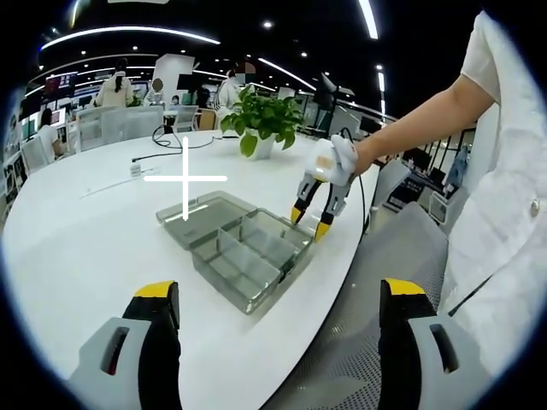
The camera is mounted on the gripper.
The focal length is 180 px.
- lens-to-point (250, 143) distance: 68.7 cm
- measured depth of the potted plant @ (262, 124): 66.9 cm
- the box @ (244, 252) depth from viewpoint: 23.8 cm
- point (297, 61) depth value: 381.5 cm
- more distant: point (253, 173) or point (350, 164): point (253, 173)
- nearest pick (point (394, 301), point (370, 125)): point (394, 301)
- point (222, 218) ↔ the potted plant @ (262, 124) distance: 49.0 cm
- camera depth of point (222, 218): 32.0 cm
